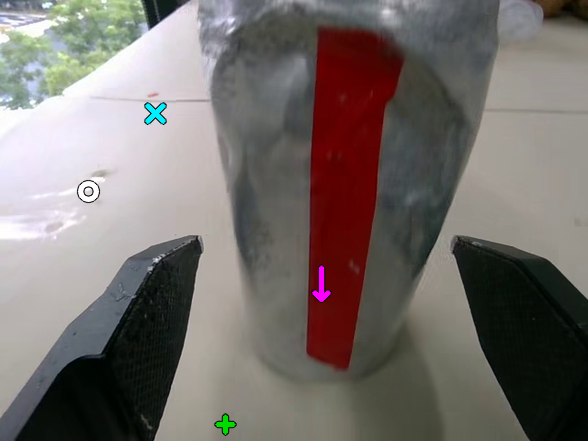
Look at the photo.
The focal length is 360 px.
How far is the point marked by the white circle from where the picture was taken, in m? 0.184
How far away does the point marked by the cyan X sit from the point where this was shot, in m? 0.249
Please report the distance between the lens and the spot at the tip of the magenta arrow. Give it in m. 0.081
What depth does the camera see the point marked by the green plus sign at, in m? 0.098
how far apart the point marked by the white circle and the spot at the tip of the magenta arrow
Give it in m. 0.155
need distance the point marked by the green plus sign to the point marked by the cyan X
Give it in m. 0.213
